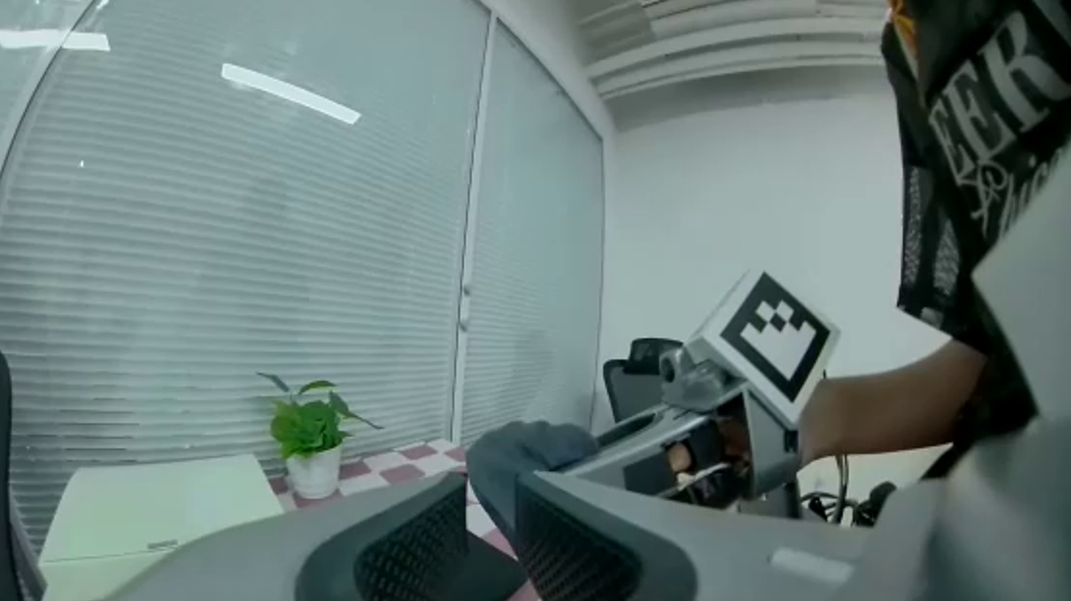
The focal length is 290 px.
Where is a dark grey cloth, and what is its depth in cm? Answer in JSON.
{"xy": [540, 447], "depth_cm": 16.4}
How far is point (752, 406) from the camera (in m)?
0.112
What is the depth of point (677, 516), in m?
0.067
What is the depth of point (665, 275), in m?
1.463
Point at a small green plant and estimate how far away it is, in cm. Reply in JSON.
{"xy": [304, 426], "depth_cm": 44.2}
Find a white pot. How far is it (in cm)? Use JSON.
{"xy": [316, 474], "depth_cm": 42.4}
